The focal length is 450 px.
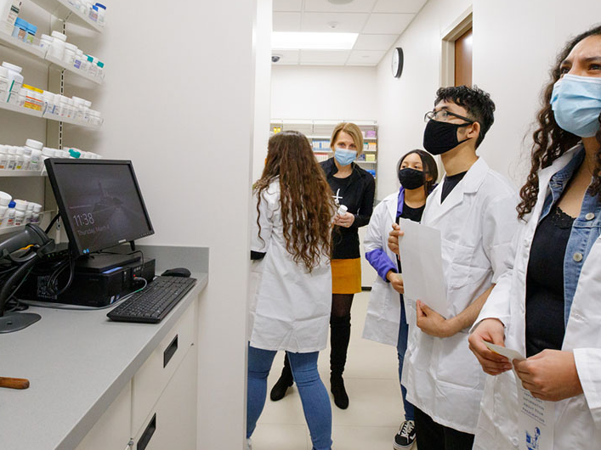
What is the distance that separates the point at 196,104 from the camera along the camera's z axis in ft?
5.80

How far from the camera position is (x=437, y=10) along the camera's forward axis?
143 inches

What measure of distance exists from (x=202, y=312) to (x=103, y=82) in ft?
3.23

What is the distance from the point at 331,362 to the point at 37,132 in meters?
1.88

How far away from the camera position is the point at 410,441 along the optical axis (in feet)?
6.93

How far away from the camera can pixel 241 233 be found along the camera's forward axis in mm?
1783

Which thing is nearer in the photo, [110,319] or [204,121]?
[110,319]

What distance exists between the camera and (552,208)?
0.98m

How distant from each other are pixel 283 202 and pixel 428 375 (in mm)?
892

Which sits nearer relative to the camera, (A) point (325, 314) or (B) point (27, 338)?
(B) point (27, 338)

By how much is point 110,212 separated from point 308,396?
3.59 ft

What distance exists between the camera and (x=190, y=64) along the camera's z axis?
5.78 feet

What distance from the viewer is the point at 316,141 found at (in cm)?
615

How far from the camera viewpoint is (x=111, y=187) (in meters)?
1.57

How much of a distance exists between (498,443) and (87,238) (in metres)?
1.24

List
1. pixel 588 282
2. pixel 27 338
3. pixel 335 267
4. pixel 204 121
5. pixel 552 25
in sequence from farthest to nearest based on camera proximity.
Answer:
pixel 335 267
pixel 204 121
pixel 552 25
pixel 27 338
pixel 588 282

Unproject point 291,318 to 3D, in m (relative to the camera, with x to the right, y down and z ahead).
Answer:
(-0.03, 0.40, 1.90)

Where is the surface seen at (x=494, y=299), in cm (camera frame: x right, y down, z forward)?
(48, 18, 109)

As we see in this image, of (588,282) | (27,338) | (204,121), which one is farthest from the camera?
(204,121)

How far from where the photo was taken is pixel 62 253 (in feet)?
4.86

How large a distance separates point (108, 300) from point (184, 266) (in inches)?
17.8

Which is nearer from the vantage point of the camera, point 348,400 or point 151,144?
point 151,144

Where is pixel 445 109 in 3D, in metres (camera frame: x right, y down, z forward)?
(0.50, -0.40, 1.52)
